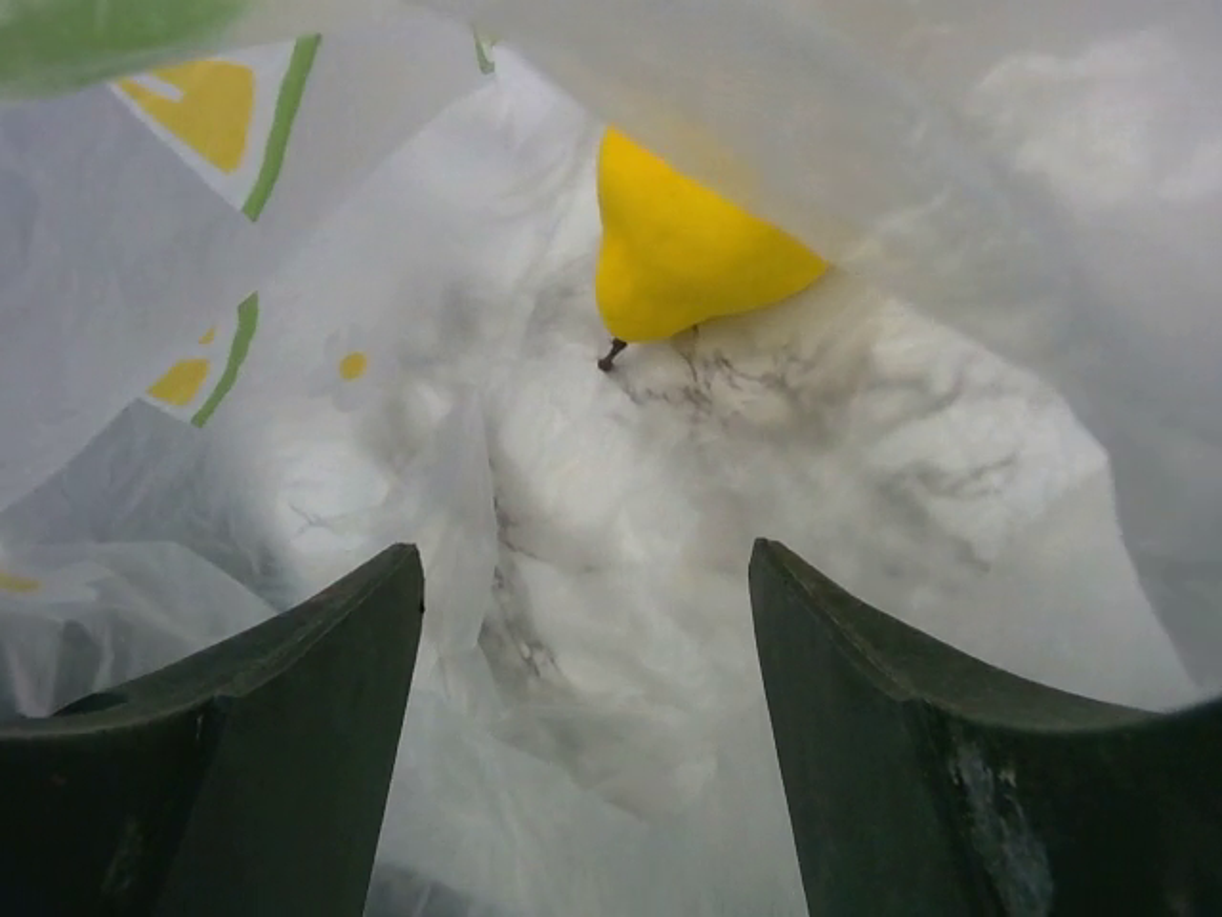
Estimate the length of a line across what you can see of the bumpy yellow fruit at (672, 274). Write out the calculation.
Actual span ≈ 5.4 cm
Endpoints: (633, 341), (719, 197)
Span in pixels = √((719 − 633)² + (341 − 197)²) = 168 px
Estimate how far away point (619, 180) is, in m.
0.23
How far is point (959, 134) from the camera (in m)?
0.22
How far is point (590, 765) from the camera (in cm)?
24.6
